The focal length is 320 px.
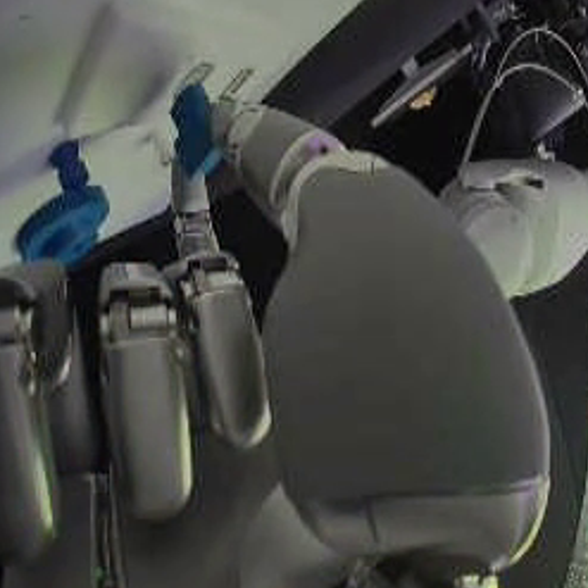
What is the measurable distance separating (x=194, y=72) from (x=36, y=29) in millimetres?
77

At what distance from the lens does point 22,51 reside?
60 millimetres

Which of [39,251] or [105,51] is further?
[39,251]

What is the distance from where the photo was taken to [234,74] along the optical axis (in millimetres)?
155

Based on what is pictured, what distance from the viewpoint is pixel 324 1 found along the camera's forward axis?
147 mm

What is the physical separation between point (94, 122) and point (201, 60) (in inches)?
2.05

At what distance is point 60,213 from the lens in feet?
0.476

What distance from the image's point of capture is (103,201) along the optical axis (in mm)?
173

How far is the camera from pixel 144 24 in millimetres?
82

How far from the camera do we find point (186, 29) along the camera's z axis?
10.0cm

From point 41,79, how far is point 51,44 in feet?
0.045

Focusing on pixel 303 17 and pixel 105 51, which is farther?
pixel 303 17

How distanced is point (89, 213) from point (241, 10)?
0.417 feet

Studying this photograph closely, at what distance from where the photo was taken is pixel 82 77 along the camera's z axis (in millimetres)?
84

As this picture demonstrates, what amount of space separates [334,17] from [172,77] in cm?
12.1

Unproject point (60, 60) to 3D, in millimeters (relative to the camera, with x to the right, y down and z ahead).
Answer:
(-76, -58, 74)

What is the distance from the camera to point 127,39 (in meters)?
0.082

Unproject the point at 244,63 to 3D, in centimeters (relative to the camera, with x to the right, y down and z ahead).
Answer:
(-2.6, -9.9, 15.1)

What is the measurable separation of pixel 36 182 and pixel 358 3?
0.698ft

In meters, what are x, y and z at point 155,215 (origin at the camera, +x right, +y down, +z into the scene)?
(-0.154, -0.067, 0.330)
